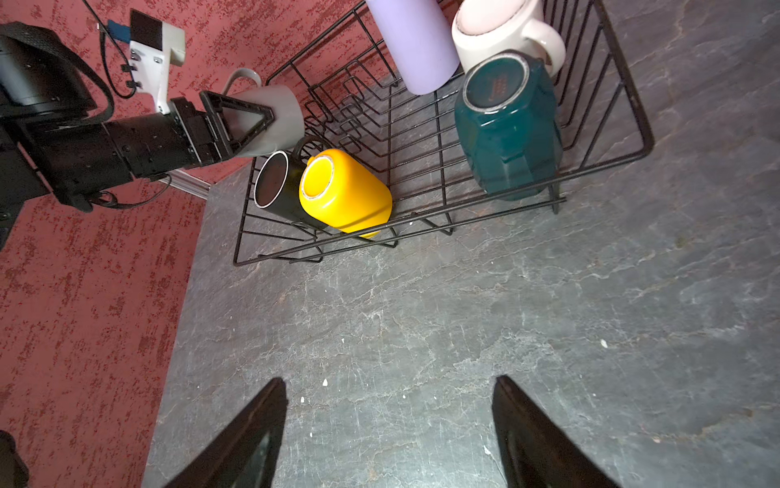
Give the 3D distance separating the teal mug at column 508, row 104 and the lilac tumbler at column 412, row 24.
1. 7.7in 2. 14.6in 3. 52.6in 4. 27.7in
1
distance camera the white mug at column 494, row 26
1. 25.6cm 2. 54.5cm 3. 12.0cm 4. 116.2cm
1
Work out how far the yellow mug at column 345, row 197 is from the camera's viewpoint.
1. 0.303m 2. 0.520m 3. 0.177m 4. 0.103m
1
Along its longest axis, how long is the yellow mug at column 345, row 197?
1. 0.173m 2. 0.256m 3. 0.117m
3
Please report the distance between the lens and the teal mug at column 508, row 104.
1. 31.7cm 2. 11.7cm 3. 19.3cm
3
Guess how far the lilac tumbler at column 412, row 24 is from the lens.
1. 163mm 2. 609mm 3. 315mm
3
